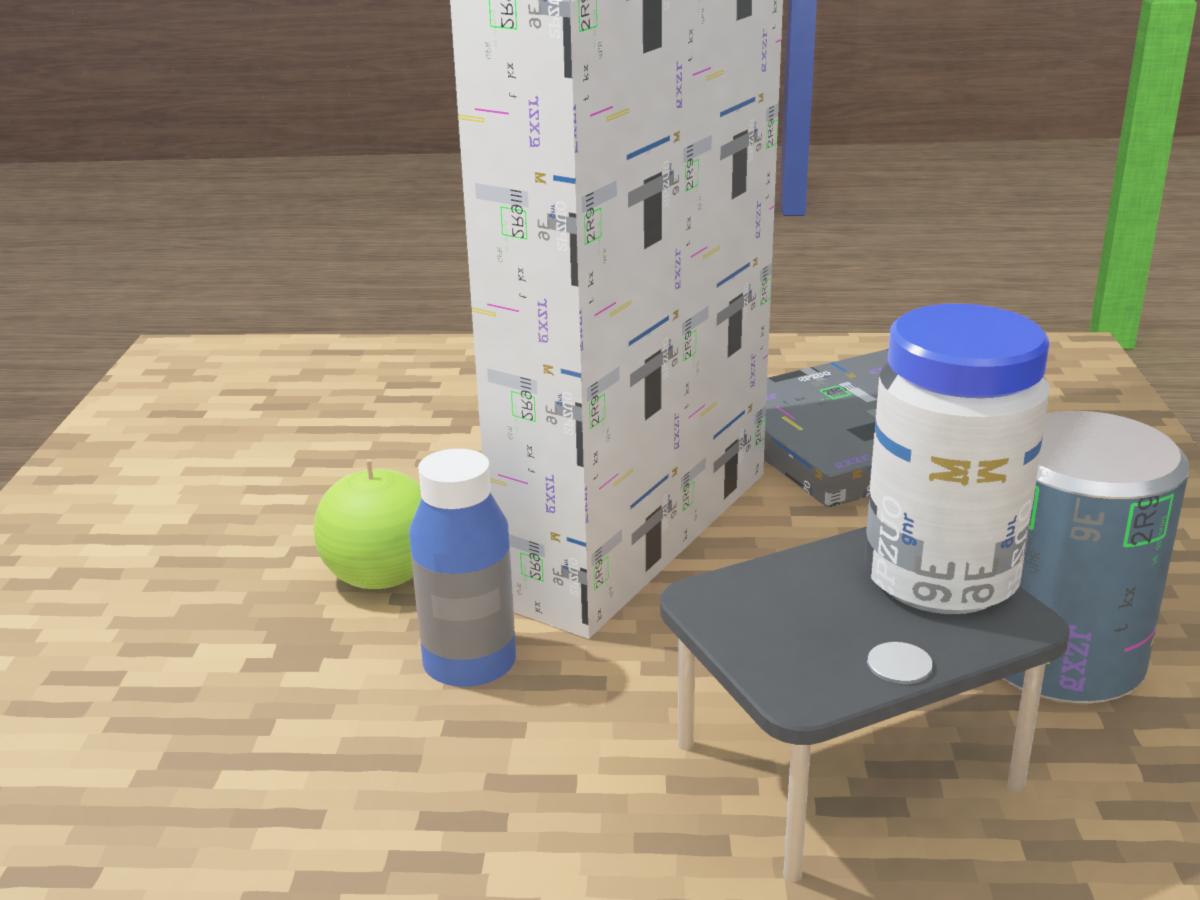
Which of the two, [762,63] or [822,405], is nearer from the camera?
[762,63]

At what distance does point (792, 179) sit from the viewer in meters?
3.150

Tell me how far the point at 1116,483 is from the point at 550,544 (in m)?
0.246

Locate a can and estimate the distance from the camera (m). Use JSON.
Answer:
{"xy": [1102, 548], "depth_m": 0.536}

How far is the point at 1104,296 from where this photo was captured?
239.9cm

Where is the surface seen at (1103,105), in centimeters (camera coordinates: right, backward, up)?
(141.2, -372.6, 96.6)

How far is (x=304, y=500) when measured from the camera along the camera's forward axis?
0.752 m

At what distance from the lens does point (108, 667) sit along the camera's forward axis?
0.616m

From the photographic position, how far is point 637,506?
638 mm

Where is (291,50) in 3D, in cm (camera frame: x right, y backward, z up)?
(-84.4, -363.5, 109.3)

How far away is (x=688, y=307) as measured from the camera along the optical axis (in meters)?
0.635

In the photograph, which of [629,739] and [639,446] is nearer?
[629,739]

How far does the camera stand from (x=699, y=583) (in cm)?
52.9

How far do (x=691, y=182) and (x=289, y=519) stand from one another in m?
0.295

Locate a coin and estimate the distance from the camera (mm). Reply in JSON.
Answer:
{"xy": [900, 663], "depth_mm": 477}

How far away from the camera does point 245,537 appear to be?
2.353 ft

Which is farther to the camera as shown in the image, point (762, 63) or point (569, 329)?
point (762, 63)

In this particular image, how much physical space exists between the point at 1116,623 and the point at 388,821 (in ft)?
1.014

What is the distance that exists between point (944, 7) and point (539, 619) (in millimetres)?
3365
